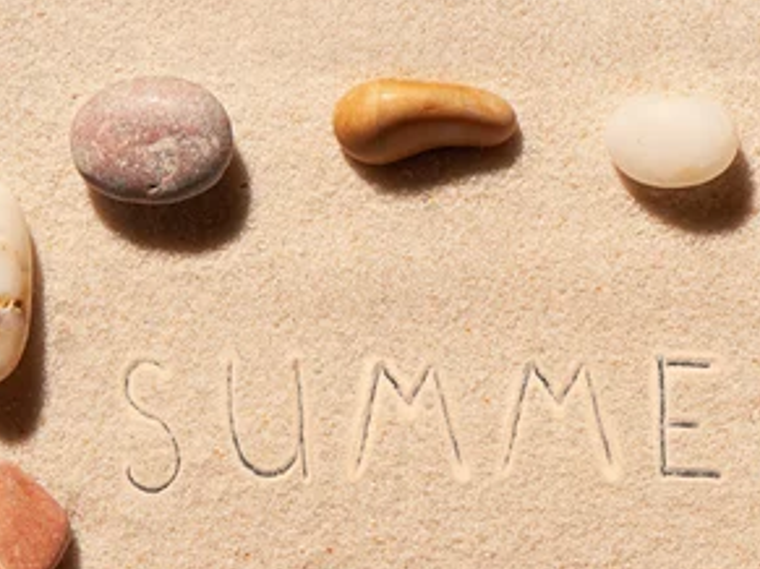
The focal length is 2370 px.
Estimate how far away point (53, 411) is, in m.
0.508
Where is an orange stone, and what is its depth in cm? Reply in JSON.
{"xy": [9, 538], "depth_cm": 49.5}
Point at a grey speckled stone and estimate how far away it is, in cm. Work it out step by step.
Pixel: (152, 139)
Endpoints: (69, 142), (231, 139)
Size in the image = √((231 − 69)² + (142 − 139)²) = 162 px
Real size ≈ 3.4 cm
Distance = focal length × real size ÷ size in the image = 2370 × 3.4 ÷ 162 = 49.7 cm
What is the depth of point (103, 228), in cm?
50.9
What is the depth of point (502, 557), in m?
0.505
